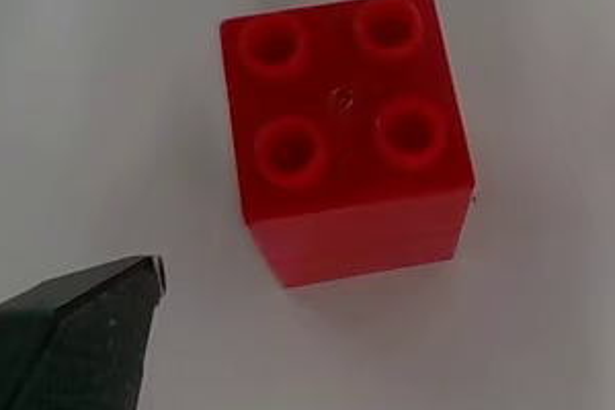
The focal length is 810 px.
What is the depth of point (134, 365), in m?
0.093
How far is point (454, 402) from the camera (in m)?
0.129
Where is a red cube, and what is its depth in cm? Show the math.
Location: (347, 126)
Endpoints: (236, 156), (463, 121)
Apparent size = sqrt((463 - 236)^2 + (156 - 121)^2) = 230 px
Actual size: about 3.0 cm
Depth = focal length * actual size / apparent size = 810 * 3.0 / 230 = 10.6 cm
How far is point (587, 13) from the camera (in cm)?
15.3
